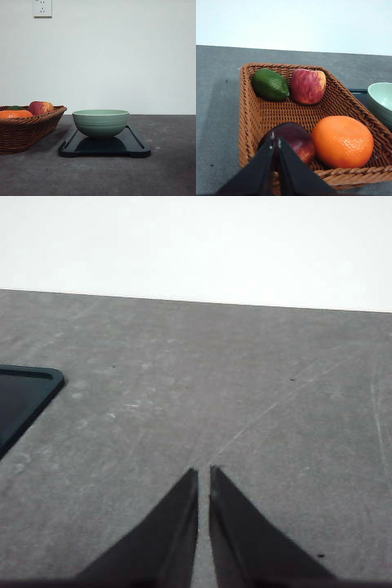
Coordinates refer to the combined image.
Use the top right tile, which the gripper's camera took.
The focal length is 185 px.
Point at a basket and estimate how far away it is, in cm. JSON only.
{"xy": [247, 123], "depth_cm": 22.7}
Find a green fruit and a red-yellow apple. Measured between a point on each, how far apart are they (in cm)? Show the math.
Green fruit: at (270, 84), depth ≈ 34.9 cm
Red-yellow apple: at (308, 85), depth ≈ 34.1 cm
Offset in the image plane ≈ 7.0 cm
Depth offset = 34.9 - 34.1 = 0.8 cm
Total distance = sqrt(offset in the image plane^2 + depth offset^2) = sqrt(7.0^2 + 0.8^2) = 7.0 cm
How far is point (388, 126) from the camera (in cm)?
32.4
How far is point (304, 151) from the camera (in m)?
0.204
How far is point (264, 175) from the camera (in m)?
0.080
